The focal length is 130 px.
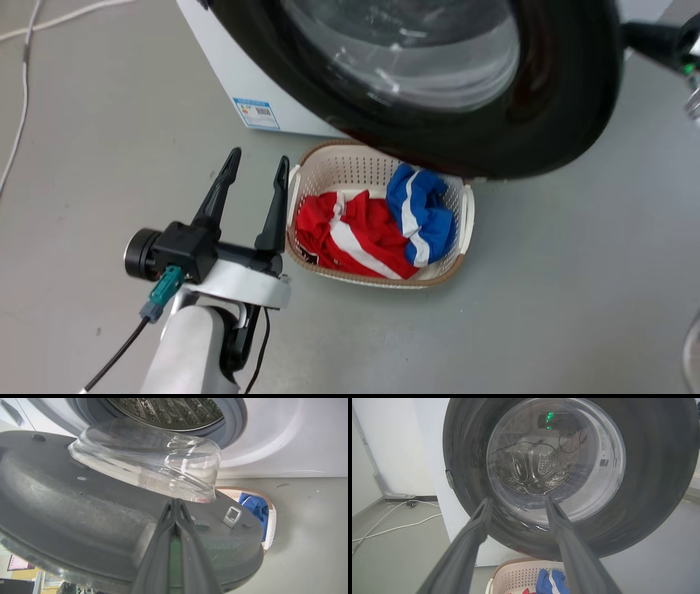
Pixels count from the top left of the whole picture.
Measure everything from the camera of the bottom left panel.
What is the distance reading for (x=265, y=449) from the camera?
28.5cm

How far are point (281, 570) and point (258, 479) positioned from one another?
351 millimetres

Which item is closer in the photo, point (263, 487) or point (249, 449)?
point (249, 449)

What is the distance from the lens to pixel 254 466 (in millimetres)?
382

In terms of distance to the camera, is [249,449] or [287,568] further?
[287,568]

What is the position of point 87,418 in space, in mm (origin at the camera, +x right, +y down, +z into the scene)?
(-182, -164, 284)

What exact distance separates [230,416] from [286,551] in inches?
20.46

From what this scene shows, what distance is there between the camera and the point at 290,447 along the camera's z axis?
0.240 meters

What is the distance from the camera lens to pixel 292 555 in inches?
17.76

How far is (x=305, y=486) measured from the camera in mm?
445

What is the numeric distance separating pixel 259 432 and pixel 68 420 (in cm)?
40.4

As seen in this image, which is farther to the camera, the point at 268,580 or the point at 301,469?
the point at 268,580

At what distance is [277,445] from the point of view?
251 millimetres

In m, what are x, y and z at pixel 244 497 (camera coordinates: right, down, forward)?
(0.273, 0.010, 0.503)

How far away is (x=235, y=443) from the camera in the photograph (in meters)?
0.292

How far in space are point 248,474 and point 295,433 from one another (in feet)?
0.973

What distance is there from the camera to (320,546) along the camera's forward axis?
397 millimetres

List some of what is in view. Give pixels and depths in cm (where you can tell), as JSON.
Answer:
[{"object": "clear glass bowl", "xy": [146, 463]}, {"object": "metal latch hook", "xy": [232, 517]}, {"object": "grey gasket", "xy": [234, 414], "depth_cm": 20.6}]
